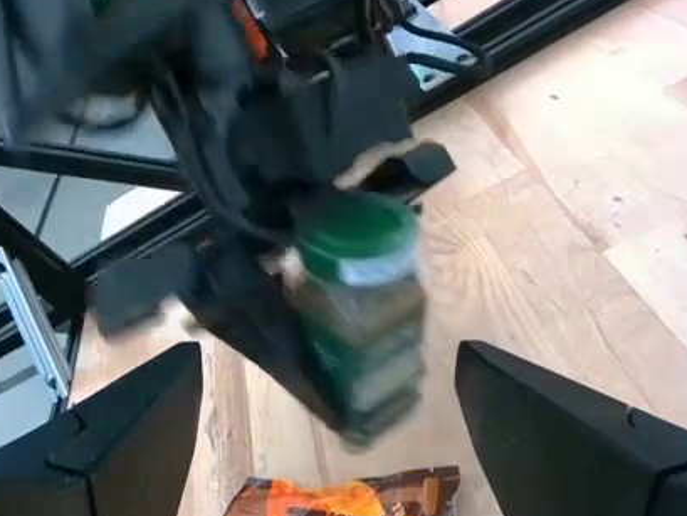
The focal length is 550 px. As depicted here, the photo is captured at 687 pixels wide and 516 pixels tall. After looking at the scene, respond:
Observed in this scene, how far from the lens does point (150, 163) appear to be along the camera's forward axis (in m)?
0.457

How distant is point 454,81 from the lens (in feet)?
1.536

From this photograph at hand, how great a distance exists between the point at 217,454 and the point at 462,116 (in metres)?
0.321

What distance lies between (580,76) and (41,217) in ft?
10.388

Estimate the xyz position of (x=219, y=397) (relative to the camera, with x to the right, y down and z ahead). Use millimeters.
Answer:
(-89, 99, 376)

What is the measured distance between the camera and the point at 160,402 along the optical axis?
76 millimetres

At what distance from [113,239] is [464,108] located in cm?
37.2

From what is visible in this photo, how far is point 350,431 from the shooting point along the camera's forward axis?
0.229 meters

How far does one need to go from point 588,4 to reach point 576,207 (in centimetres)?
20.4

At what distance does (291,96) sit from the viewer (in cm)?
18.5

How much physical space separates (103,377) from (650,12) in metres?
0.522

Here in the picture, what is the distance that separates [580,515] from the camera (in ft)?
0.240

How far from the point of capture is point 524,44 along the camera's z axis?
46.4 centimetres

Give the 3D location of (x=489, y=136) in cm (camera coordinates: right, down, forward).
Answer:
(10.8, -9.1, 42.7)

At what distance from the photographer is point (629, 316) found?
29.1 centimetres

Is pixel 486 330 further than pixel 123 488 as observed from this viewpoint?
Yes

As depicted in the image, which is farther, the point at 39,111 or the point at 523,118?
the point at 523,118

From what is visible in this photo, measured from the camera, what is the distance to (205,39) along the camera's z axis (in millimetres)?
198

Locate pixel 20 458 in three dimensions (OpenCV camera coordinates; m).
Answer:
(-0.036, 0.022, 0.056)

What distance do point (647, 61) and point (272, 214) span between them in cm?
32.6

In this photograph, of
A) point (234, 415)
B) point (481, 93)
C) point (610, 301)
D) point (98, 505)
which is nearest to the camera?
point (98, 505)

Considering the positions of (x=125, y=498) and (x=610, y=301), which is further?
(x=610, y=301)

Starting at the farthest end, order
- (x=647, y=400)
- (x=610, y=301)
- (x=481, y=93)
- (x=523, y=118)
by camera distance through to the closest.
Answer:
1. (x=481, y=93)
2. (x=523, y=118)
3. (x=610, y=301)
4. (x=647, y=400)
